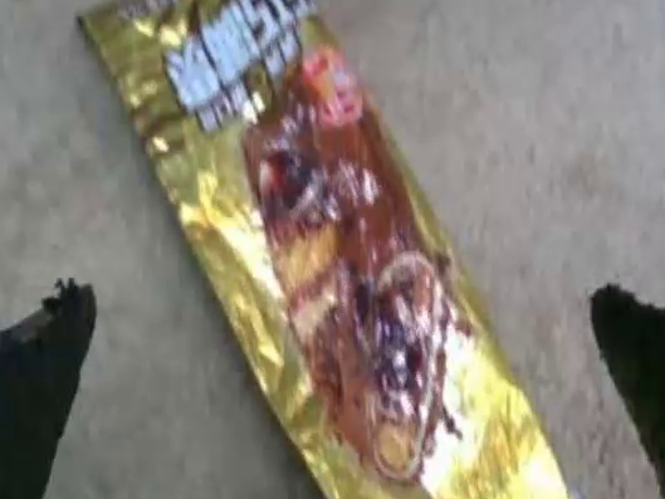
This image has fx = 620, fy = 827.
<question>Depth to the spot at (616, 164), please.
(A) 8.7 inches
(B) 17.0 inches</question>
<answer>(A)</answer>
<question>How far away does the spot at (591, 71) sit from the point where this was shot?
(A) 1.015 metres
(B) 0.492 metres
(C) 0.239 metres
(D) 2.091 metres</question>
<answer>(C)</answer>
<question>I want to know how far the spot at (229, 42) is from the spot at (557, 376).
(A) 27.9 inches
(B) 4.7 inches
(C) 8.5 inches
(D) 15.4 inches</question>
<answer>(B)</answer>
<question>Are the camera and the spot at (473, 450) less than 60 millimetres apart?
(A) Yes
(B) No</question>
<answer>(B)</answer>
